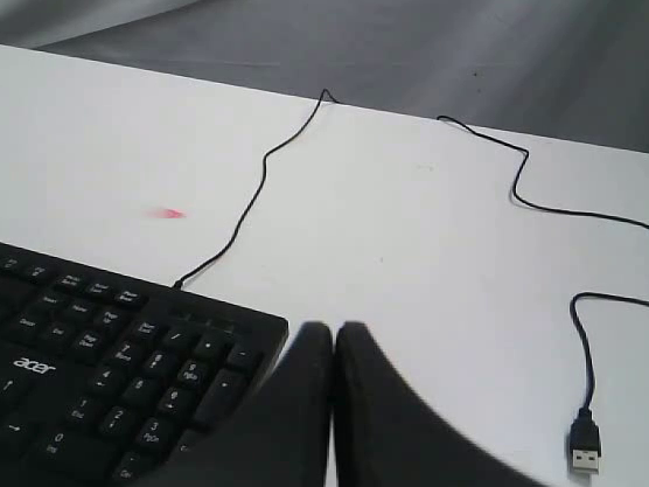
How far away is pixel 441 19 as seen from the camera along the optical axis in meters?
1.120

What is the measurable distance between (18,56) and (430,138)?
0.511 meters

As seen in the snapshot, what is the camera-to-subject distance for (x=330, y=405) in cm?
10.1

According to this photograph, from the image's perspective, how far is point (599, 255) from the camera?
1.559ft

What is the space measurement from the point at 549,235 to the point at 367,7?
2.562 ft

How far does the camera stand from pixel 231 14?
1162 millimetres

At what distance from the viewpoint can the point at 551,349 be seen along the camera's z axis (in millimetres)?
382

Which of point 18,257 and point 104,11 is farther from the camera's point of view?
point 104,11

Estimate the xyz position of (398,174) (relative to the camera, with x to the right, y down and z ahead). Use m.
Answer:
(0.072, -0.067, 0.555)

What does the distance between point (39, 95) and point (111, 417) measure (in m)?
0.470

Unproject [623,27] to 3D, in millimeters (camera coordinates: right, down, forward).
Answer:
(569, -411, 1093)

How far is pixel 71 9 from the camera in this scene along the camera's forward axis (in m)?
1.208

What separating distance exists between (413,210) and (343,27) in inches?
29.81

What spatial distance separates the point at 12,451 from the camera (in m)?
0.266

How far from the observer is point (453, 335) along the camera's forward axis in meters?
0.384

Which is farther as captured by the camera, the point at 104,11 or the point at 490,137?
the point at 104,11

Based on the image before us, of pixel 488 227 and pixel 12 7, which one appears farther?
pixel 12 7
